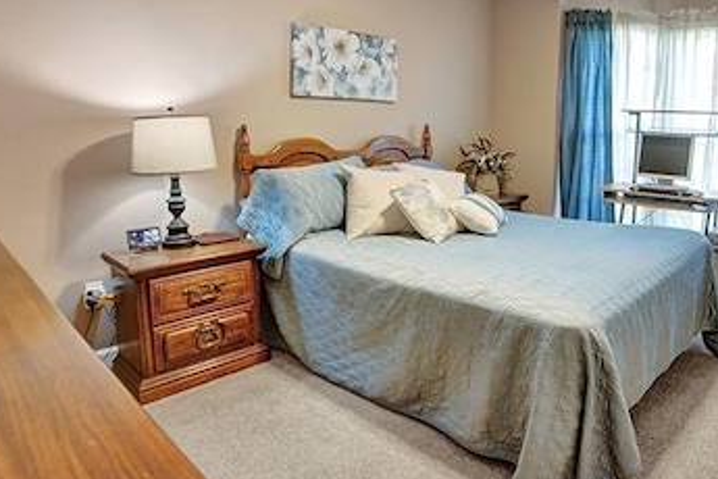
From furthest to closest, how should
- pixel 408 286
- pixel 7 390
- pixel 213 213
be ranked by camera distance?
pixel 213 213 > pixel 408 286 > pixel 7 390

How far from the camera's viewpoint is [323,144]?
3.61 m

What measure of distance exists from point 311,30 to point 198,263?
163 cm

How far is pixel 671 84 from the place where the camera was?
4187 millimetres

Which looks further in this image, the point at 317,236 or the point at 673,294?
the point at 317,236

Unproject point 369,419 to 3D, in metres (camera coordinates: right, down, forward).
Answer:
(0.06, 0.74, 2.44)

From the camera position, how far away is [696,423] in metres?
2.25

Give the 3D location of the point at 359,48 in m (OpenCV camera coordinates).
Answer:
(0.01, -1.30, 3.65)

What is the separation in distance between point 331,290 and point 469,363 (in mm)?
803

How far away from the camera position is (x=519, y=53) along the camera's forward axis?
4.53 meters

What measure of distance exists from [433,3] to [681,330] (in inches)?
115

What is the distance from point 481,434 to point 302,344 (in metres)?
1.11

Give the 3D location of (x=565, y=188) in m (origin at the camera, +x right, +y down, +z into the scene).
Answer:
(1.80, -0.45, 4.57)

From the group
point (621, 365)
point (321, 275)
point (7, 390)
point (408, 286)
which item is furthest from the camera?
point (321, 275)

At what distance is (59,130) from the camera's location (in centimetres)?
273

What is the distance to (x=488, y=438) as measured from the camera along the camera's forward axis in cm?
205

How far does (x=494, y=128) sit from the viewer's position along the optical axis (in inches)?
190

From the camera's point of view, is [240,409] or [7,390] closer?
[7,390]

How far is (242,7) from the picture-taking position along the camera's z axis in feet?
10.3

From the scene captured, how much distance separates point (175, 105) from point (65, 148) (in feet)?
1.83

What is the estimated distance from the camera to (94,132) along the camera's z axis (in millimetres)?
2819

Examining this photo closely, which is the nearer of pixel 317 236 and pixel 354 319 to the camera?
pixel 354 319

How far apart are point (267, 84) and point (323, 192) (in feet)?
2.54
